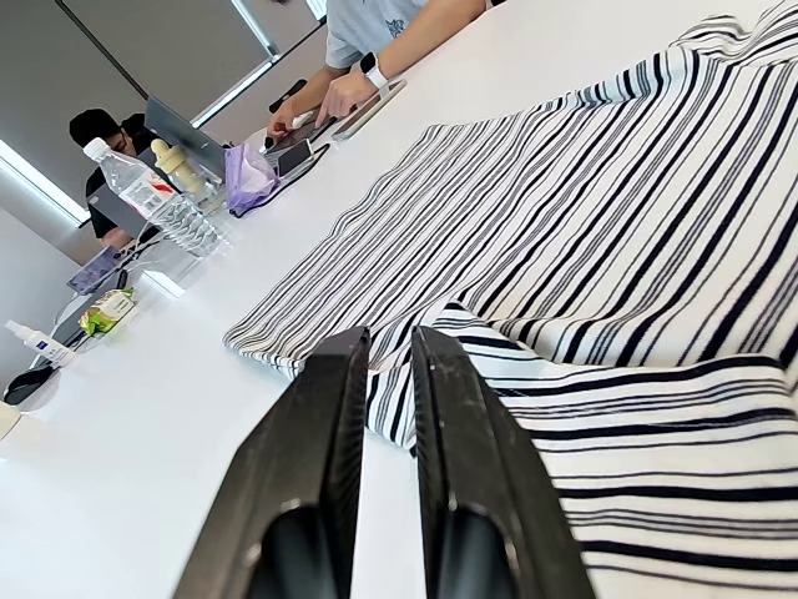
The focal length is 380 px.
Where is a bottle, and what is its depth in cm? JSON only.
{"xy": [131, 180], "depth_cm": 55.4}
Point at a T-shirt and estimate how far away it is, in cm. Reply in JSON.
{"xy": [362, 25], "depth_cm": 96.7}
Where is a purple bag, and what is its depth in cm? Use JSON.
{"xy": [253, 180], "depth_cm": 66.4}
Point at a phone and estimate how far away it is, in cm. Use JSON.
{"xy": [372, 106], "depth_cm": 67.2}
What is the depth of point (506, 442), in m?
0.06
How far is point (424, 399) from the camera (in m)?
0.07
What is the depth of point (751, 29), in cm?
23.8
